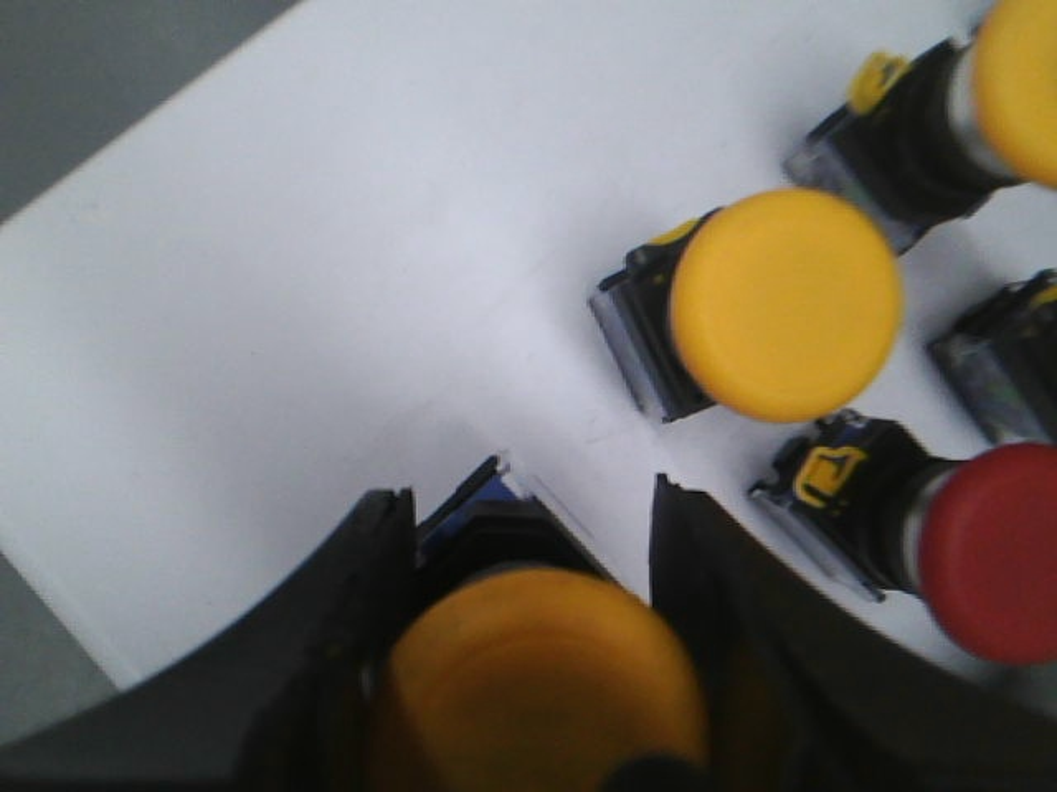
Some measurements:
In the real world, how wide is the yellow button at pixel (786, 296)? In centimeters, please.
3.7 cm
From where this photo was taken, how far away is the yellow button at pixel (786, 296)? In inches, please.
5.2 in
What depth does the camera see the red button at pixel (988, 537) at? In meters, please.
0.136 m
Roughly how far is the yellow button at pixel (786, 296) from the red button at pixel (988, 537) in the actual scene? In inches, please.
2.1 in
